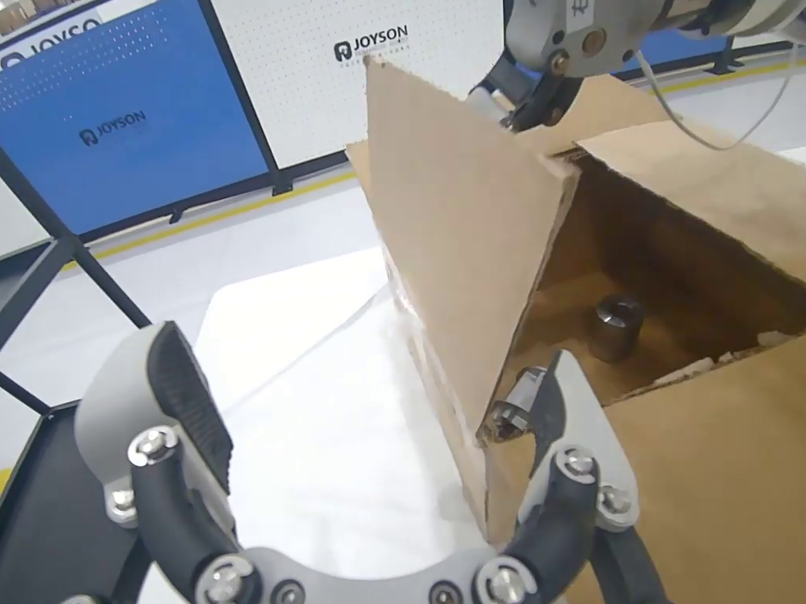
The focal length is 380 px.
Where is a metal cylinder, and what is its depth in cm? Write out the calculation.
Pixel: (617, 329)
Endpoints: (603, 362), (624, 296)
Apparent span = √((624 - 603)² + (362 - 296)²) = 69 px
Actual span ≈ 6.3 cm
Depth = focal length × actual span / apparent span = 380 × 6.3 / 69 = 34.7 cm
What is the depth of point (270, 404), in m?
0.421
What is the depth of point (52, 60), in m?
1.714
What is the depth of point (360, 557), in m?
0.296
